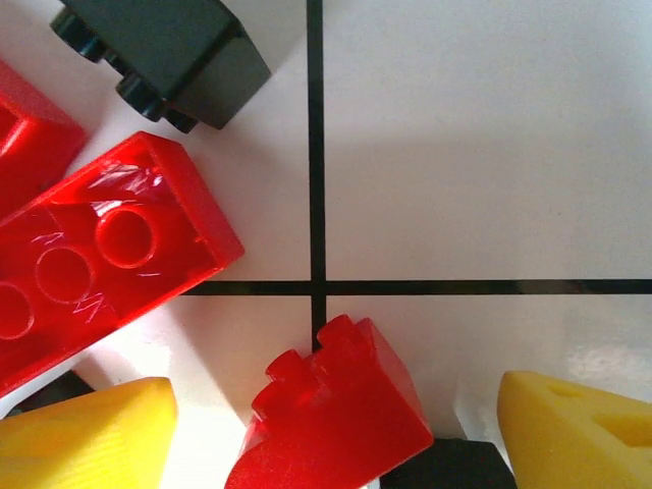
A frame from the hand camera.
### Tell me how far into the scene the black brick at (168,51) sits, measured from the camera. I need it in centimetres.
7.0

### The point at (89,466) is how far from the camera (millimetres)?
63

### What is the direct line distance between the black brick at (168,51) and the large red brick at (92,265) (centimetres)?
4.6

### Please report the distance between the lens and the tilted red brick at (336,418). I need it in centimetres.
8.1

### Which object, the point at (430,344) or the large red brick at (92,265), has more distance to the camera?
point at (430,344)

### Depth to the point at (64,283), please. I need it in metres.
0.086

